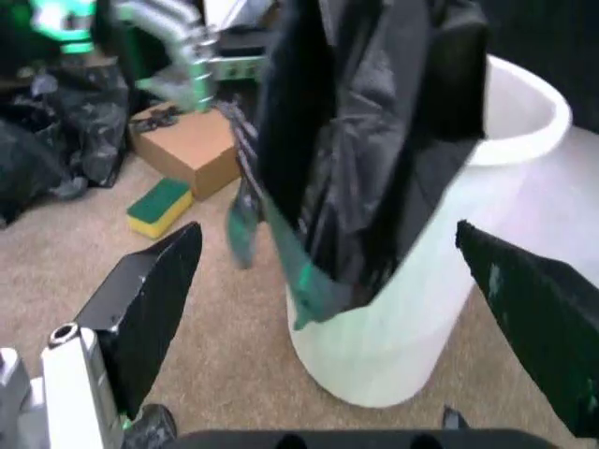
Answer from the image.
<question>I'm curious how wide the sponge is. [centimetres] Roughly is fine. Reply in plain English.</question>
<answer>A gripper closing on the sponge needs an opening of about 7 centimetres.</answer>
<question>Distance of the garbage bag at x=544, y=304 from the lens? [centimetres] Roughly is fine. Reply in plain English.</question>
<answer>The garbage bag at x=544, y=304 appears at a camera distance of 8 centimetres.</answer>
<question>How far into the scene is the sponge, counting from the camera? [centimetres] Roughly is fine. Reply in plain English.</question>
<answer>The sponge sits 55 centimetres from the camera.</answer>
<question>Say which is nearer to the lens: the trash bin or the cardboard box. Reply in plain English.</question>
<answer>Of the trash bin and the cardboard box, the one in front from the camera's view is the trash bin.</answer>
